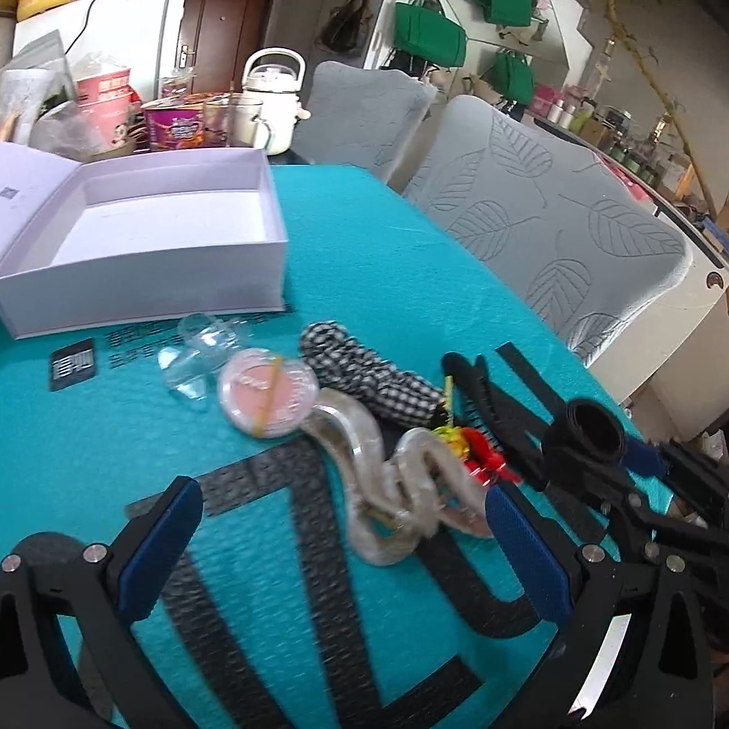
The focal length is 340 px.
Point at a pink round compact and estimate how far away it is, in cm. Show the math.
Pixel: (265, 393)
Opposite edges: (218, 379), (310, 409)
Size in pixels = √((310 − 218)² + (409 − 379)²) = 97 px
Physical size ≈ 5.3 cm
Distance from the camera = focal length × physical size ÷ size in pixels = 340 × 5.3 ÷ 97 = 18.6 cm
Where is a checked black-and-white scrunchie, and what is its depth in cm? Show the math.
Pixel: (399, 396)
Opposite edges: (300, 335), (433, 421)
Size in pixels = √((433 − 300)² + (421 − 335)²) = 158 px
Physical size ≈ 9.0 cm
Distance from the camera = focal length × physical size ÷ size in pixels = 340 × 9.0 ÷ 158 = 19.4 cm
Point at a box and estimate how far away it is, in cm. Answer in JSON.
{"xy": [66, 244], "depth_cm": 24.2}
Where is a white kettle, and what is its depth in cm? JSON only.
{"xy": [287, 110], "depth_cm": 41.5}
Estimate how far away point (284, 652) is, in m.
0.116
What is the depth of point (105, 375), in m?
0.179
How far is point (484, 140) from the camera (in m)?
0.406
